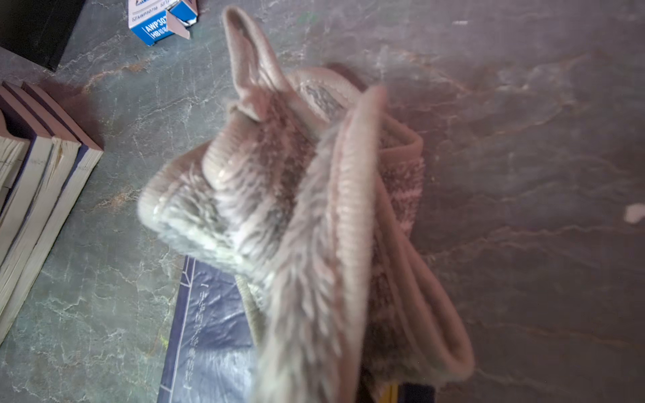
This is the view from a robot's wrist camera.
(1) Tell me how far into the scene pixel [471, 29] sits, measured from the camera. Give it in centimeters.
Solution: Looks like 10.7 centimeters.
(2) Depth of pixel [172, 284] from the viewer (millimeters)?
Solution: Maybe 141 millimeters.
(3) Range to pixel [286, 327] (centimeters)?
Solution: Approximately 4.7 centimeters.
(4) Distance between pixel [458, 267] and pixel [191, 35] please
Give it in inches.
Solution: 8.5 inches
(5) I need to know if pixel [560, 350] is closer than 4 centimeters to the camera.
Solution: Nope.
